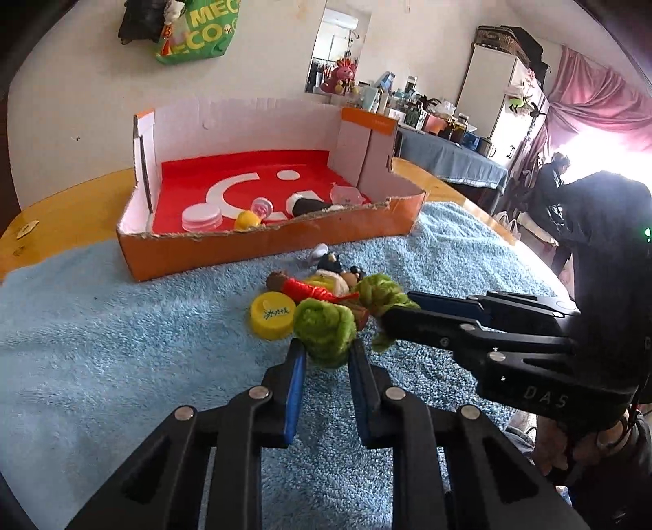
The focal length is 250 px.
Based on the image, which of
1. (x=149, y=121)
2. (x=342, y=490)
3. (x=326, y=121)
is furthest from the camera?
(x=326, y=121)

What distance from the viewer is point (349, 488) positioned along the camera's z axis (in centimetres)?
9.3

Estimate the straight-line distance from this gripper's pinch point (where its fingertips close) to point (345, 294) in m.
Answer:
0.04

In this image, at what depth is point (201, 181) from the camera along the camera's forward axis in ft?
0.91

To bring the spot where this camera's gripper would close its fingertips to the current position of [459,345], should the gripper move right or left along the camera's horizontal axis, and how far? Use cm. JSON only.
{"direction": "right", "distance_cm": 6.2}

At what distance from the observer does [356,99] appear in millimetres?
1066

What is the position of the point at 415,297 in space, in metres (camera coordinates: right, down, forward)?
(0.056, 0.009, 0.151)

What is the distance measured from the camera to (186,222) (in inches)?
7.64

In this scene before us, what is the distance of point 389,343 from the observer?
13.9 centimetres

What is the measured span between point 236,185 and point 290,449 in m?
0.29

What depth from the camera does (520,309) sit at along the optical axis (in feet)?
0.40

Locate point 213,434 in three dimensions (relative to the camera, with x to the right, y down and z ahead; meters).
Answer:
(-0.036, 0.048, 0.063)

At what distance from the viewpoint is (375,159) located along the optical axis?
0.29 m

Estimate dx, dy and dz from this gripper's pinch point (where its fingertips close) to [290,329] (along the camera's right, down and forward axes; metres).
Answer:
(-0.022, -0.007, 0.018)

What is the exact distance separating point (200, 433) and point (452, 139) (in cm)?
175.5

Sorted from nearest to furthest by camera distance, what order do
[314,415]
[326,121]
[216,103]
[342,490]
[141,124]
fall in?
[342,490] < [314,415] < [141,124] < [216,103] < [326,121]

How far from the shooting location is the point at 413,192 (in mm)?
250

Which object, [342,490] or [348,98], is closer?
[342,490]

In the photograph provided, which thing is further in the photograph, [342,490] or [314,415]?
[314,415]

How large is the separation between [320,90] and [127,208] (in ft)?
4.59

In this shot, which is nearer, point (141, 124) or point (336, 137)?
point (141, 124)

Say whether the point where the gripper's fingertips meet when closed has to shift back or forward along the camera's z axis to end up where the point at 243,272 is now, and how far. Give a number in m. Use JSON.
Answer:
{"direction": "forward", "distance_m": 0.048}

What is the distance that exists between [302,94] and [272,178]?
3.807ft

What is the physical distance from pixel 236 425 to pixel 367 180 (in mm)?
322

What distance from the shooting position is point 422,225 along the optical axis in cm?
28.1

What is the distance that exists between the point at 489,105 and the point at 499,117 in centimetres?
13.0

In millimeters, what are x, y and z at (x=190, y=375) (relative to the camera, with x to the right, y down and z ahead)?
(-77, 52, 119)
